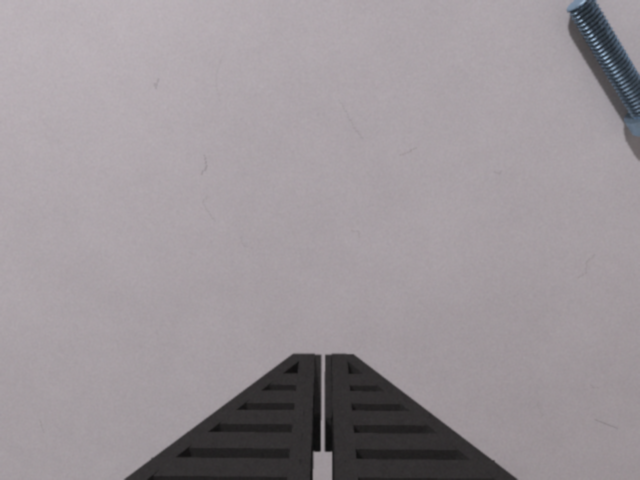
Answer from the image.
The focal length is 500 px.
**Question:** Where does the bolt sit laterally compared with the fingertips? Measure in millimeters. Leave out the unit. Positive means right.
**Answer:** 67

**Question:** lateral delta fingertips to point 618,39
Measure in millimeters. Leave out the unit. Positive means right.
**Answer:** 68

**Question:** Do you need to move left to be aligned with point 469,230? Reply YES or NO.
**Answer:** NO

